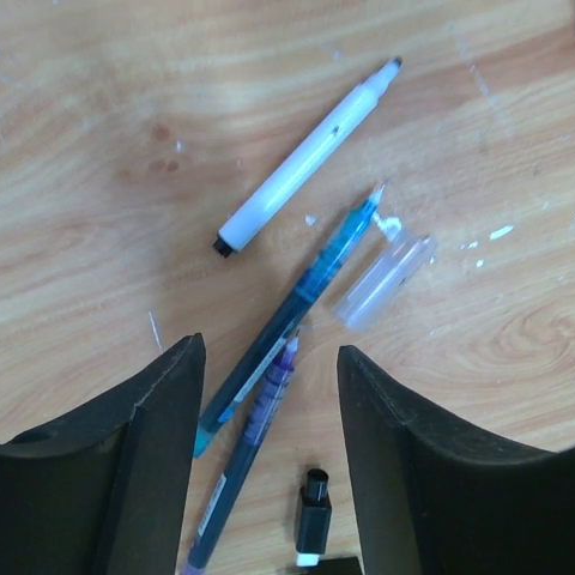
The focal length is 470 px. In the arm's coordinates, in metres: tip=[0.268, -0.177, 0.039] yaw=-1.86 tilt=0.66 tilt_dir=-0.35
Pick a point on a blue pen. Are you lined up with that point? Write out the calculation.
Blue pen: pixel (232, 392)
Where the gripper would land if it went straight down: (266, 329)
Gap right in the picture ≈ -0.012 m
Gap up in the picture ≈ -0.026 m
Picture right, in the arm's axes = (cos(yaw), sin(yaw)) = (cos(-1.86), sin(-1.86)) = (-0.285, -0.958)
Picture up, in the arm's axes = (-sin(yaw), cos(yaw)) = (0.958, -0.285)
Move = gap right × picture right + gap up × picture up = -0.012 × (-0.285, -0.958) + (-0.026) × (0.958, -0.285) = (-0.021, 0.019) m
Target = tip + move = (0.268, -0.177) + (-0.021, 0.019) = (0.247, -0.158) m
Distance to move = √((-0.021)² + 0.019²) = 0.028 m
Lined up (within 0.02 m)? 0.028 ≥ 0.02, so no
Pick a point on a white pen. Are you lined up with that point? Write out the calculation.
White pen: pixel (280, 186)
Where the gripper would land if it went straight down: (266, 329)
Gap right in the picture ≈ 0.004 m
Gap up in the picture ≈ 0.050 m
Picture right, in the arm's axes = (cos(yaw), sin(yaw)) = (cos(-1.86), sin(-1.86)) = (-0.285, -0.958)
Picture up, in the arm's axes = (-sin(yaw), cos(yaw)) = (0.958, -0.285)
Move = gap right × picture right + gap up × picture up = 0.004 × (-0.285, -0.958) + 0.050 × (0.958, -0.285) = (0.047, -0.018) m
Target = tip + move = (0.268, -0.177) + (0.047, -0.018) = (0.315, -0.195) m
Distance to move = √(0.047² + (-0.018)²) = 0.050 m
Lined up (within 0.02 m)? 0.050 ≥ 0.02, so no
